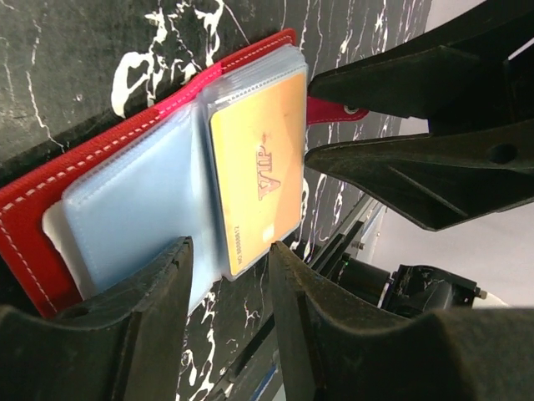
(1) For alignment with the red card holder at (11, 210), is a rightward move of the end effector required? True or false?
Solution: False.
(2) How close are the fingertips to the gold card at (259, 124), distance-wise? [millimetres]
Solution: 52
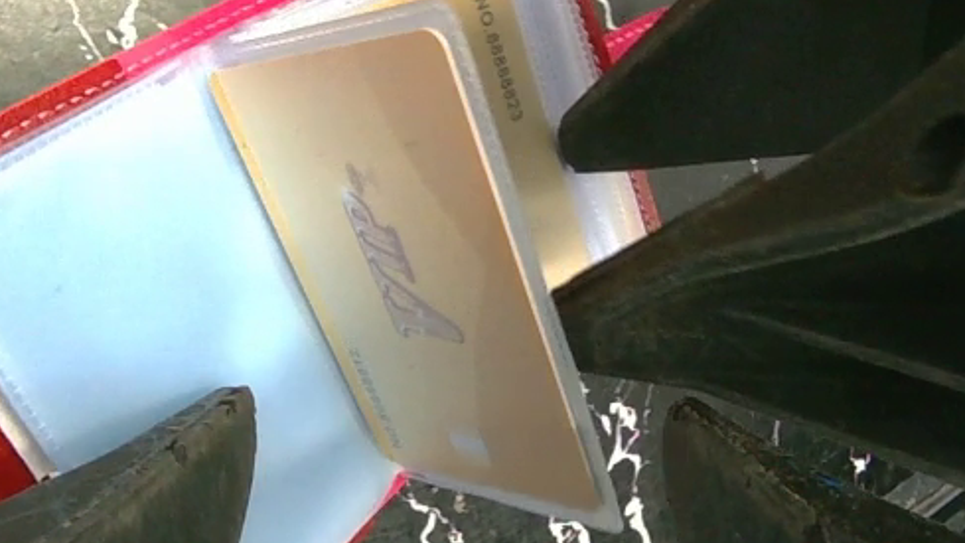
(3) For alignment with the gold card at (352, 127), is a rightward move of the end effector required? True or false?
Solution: False.
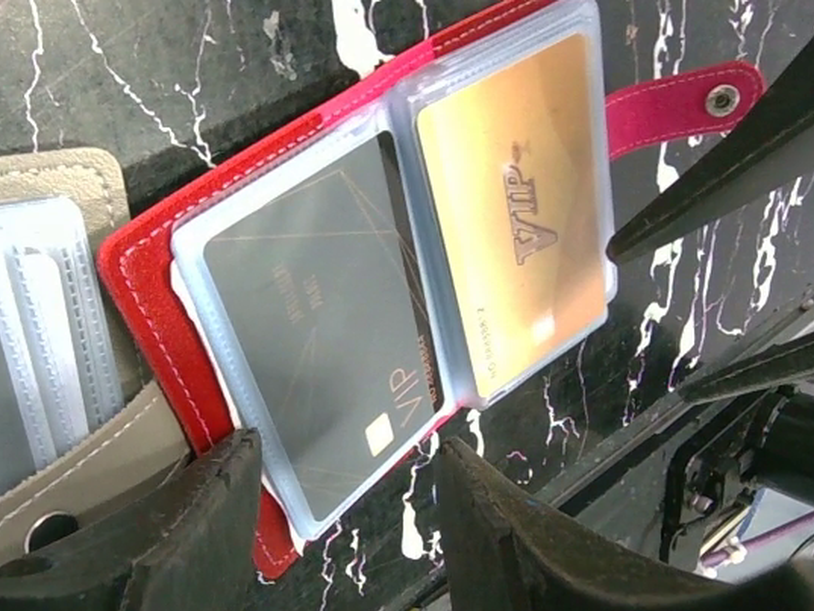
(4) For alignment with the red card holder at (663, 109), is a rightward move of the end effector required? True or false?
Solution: True.
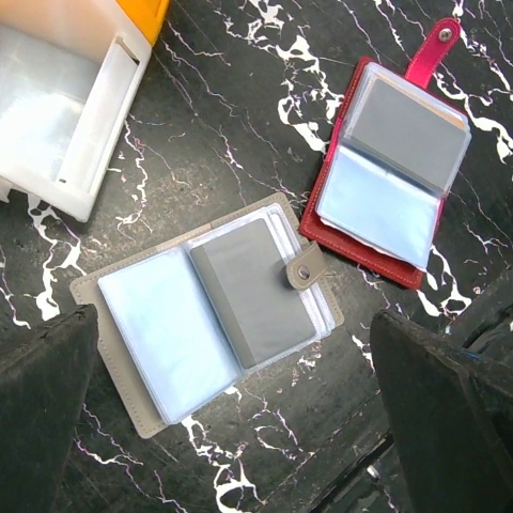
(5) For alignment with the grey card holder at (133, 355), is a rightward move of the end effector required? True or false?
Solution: False.
